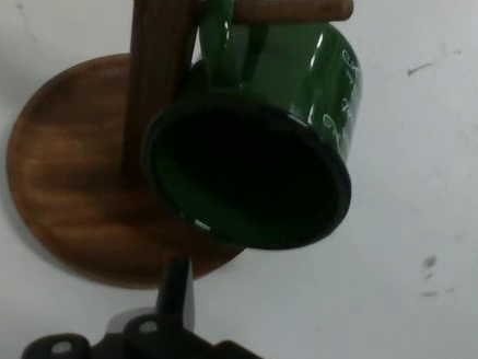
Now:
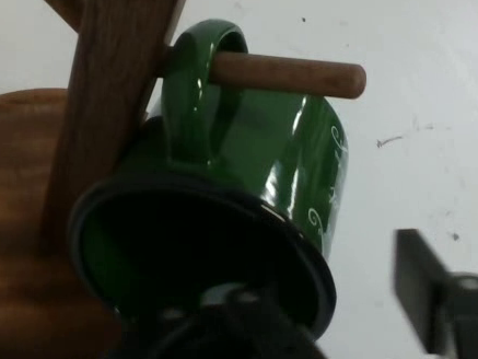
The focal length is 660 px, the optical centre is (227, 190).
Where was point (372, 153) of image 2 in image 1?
[403, 81]
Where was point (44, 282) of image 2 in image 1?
[130, 208]
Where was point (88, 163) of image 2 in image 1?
[152, 105]
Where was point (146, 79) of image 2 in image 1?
[186, 28]
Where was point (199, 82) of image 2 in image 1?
[226, 24]
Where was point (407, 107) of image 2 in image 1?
[435, 37]
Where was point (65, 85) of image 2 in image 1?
[129, 51]
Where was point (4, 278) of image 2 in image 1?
[99, 207]
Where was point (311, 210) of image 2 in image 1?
[325, 115]
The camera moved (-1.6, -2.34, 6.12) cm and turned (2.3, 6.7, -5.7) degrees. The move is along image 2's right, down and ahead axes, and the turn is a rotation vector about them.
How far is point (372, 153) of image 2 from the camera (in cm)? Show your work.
Same point in image 1: (403, 81)
Lens distortion: small
Without the rotation = (403, 81) rotated by (-2.3, -6.7, 5.7) degrees = (330, 124)
Parallax in x = 330 - 372 = -42 px
Pixels from centre = 330 - 227 = 103 px
Depth = (focal length × move right - pixels from centre × move ahead) / parallax = (660 × (-1.6) - 103 × 6.12) / (-42) = (-1056 - 630.36) / (-42) = -1686.36 / (-42) = 40.2 cm
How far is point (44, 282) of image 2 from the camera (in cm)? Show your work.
Same point in image 1: (130, 208)
Lens distortion: small
Without the rotation = (130, 208) rotated by (-2.3, -6.7, 5.7) degrees = (47, 221)
Parallax in y = 221 - 282 = -61 px
Pixels from centre = 221 - 190 = 31 px
Depth = (focal length × move down - pixels from centre × move ahead) / parallax = (660 × (-2.34) - 31 × 6.12) / (-61) = (-1544.4 - 189.72) / (-61) = -1734.12 / (-61) = 28.4 cm
